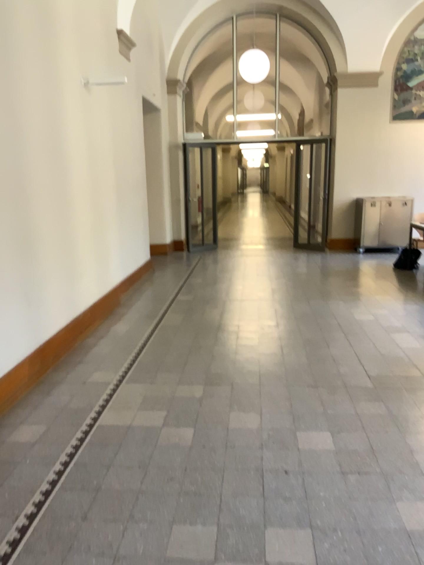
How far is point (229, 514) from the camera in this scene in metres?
2.12

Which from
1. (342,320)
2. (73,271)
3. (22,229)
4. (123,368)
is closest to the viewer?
(22,229)

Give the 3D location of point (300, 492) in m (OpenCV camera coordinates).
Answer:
(0.43, 1.03, 2.26)

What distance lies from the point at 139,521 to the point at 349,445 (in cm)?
122

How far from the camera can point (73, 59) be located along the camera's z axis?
14.5 feet

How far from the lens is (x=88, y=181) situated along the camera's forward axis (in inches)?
188

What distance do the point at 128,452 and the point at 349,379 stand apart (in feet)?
5.62

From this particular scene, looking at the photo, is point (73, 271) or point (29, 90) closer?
point (29, 90)

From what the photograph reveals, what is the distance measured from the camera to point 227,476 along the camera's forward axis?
2393mm

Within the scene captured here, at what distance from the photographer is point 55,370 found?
12.4 feet

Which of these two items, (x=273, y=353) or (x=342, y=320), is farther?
(x=342, y=320)

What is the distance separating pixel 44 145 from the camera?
12.2 feet

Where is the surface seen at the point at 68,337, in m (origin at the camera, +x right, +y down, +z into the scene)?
(-1.29, 0.55, 4.28)

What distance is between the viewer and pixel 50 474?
2434 millimetres

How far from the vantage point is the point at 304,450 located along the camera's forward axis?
2600 millimetres

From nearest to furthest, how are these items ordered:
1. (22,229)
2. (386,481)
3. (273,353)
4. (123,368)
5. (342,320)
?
(386,481) → (22,229) → (123,368) → (273,353) → (342,320)

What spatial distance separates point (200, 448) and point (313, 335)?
2100 mm

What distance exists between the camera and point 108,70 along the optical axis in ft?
16.2

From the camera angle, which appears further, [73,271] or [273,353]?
[73,271]

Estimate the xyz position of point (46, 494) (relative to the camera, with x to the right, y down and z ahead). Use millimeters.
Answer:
(-793, 1050, 2279)

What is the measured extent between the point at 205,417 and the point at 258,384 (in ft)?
1.99

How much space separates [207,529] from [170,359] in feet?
6.56

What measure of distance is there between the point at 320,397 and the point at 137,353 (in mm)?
1673
